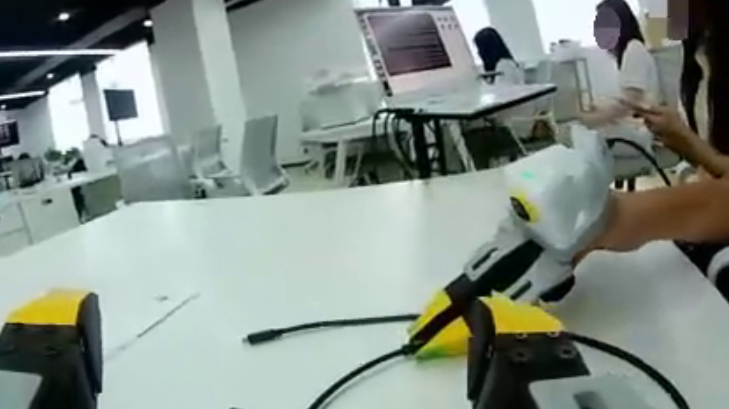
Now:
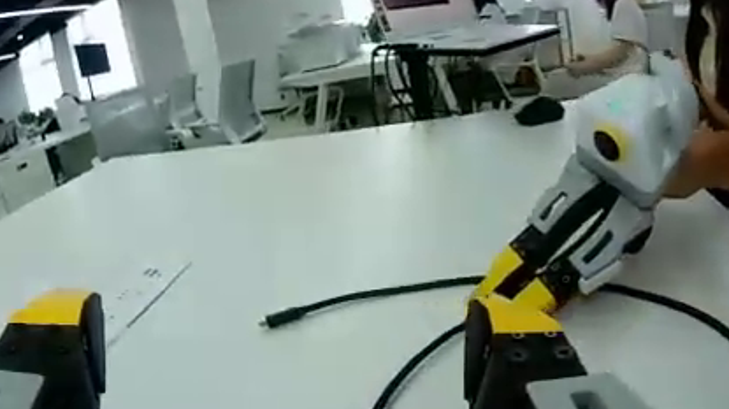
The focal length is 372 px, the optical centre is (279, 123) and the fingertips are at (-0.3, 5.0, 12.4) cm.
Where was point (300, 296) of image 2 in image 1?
[281, 322]
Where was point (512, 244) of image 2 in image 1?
[446, 289]
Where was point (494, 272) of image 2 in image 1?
[427, 311]
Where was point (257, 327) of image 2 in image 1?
[240, 343]
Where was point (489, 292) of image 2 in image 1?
[420, 327]
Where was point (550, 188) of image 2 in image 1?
[486, 243]
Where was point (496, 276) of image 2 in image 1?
[428, 314]
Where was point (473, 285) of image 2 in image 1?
[412, 321]
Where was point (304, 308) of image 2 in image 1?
[281, 330]
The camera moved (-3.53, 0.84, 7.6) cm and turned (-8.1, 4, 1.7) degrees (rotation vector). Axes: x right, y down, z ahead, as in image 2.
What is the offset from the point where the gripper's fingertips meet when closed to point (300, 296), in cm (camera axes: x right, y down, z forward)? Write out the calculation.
Match in image 1: (281, 322)
Lens distortion: noticeable, but triangulation still works here
With the camera's turn undone = (281, 322) rotated by (8.1, -4, -1.7) degrees = (260, 259)
Shift in x = 260 - 300 = -40 px
Pixels from centre = 260 - 279 = -19 px
Depth = (focal length × move right - pixels from centre × move ahead) / shift = (372 × (-3.53) - (-19) × 7.6) / (-40) = (-1313.16 - (-144.4)) / (-40) = -1168.76 / (-40) = 29.2 cm
Right of the camera ≈ 1.8 cm
Down from the camera ≈ 14.8 cm
Offset = (right, down, depth) - fingertips = (1.8, 14.8, 29.2) - (-0.3, 5.0, 12.4) = (2.1, 9.8, 16.8) cm
Between the fingers? no
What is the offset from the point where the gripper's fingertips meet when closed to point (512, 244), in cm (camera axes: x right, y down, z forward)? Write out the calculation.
Match in image 1: (446, 289)
Lens distortion: too large to triangulate
Estimated depth ≈ 20.6 cm
Right of the camera ≈ 15.8 cm
Down from the camera ≈ 8.3 cm
Offset = (right, down, depth) - fingertips = (15.8, 8.3, 20.6) - (-0.3, 5.0, 12.4) = (16.1, 3.3, 8.2) cm
Between the fingers? no
